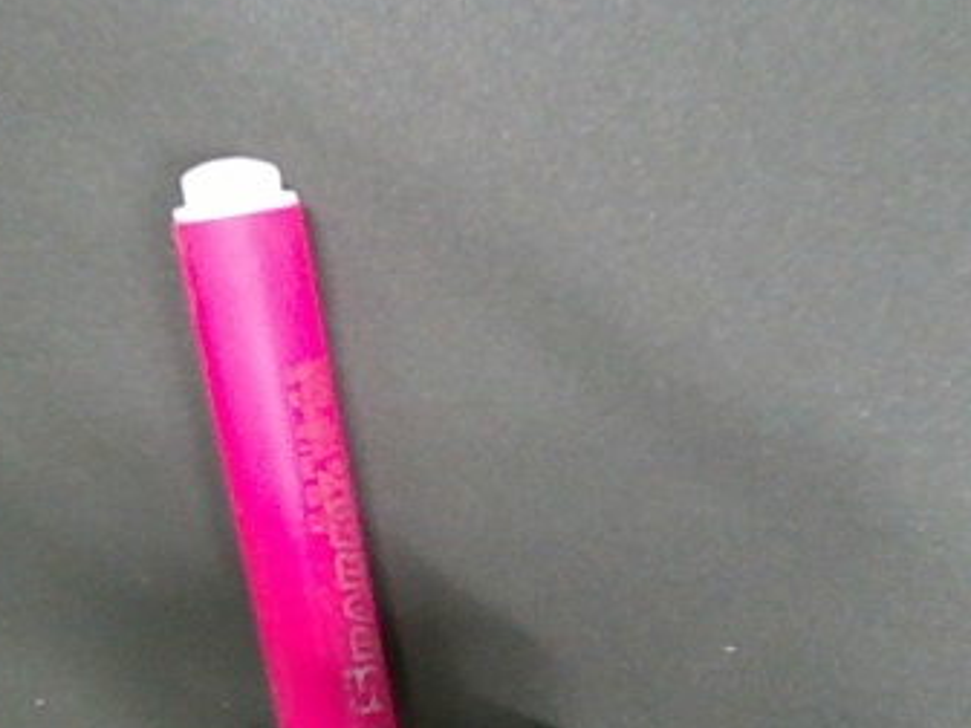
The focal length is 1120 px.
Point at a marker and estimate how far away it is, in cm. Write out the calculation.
Position in the image: (244, 244)
Endpoints: (263, 647), (377, 623)
Span in pixels = √((377 - 263)² + (647 - 623)²) = 116 px
True span ≈ 1.4 cm
Depth = focal length × true span / span in pixels = 1120 × 1.4 / 116 = 13.5 cm
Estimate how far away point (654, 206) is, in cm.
14.0
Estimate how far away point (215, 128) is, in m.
0.14
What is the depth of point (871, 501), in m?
0.15
